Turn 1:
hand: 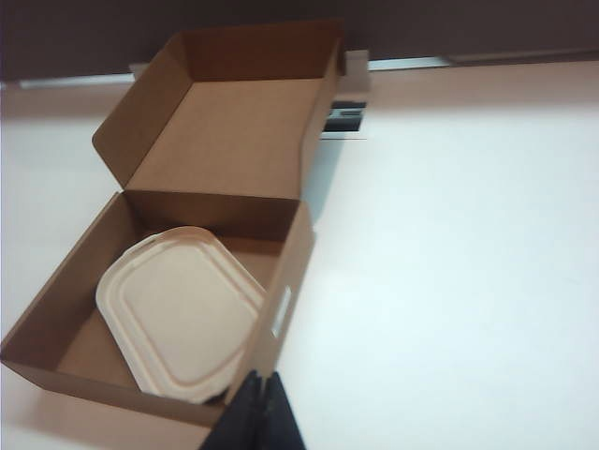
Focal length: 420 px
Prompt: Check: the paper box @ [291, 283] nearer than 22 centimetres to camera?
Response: No

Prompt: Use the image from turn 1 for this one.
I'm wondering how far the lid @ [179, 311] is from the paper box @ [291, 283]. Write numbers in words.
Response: Eleven centimetres

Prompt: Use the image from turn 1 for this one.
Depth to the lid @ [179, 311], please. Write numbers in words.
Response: Thirty-nine centimetres

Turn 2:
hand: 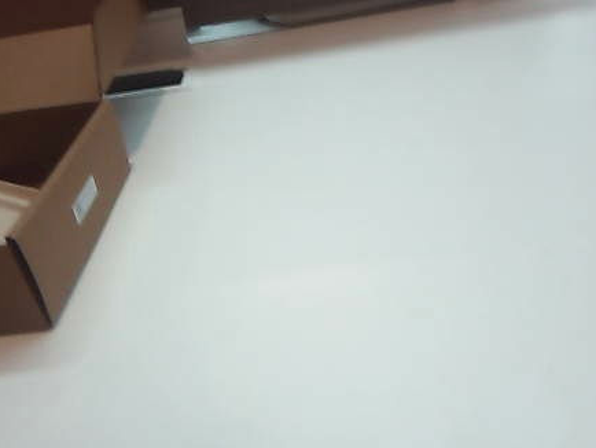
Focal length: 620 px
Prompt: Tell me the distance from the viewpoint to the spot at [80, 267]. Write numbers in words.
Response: Thirty-eight centimetres

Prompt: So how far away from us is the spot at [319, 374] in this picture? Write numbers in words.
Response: Twenty-nine centimetres

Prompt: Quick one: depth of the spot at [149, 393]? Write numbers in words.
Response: Twenty-nine centimetres

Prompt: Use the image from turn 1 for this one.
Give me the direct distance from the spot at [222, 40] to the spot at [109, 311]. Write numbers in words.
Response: Thirty-two centimetres

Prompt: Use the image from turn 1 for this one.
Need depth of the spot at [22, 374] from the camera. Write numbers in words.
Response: Thirty-four centimetres

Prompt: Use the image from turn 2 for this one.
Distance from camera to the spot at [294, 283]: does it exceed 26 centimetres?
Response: Yes

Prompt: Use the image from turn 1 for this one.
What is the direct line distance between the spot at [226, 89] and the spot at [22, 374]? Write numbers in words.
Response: Thirty-six centimetres

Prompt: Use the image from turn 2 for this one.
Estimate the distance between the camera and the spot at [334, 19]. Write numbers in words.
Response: Seventy-five centimetres

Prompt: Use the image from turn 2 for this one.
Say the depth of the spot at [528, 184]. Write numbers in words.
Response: Thirty-nine centimetres

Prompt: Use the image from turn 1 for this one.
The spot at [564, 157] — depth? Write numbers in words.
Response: Forty-three centimetres

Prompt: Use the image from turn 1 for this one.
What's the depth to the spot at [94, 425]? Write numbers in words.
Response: Thirty-four centimetres

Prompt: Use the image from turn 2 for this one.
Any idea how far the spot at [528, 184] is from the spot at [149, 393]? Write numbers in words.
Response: Twenty-six centimetres

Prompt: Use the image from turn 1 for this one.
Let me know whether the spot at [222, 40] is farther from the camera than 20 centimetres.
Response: Yes

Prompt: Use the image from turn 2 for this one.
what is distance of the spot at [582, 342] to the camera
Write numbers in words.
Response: Twenty-eight centimetres

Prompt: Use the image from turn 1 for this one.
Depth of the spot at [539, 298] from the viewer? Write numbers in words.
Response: Thirty-four centimetres

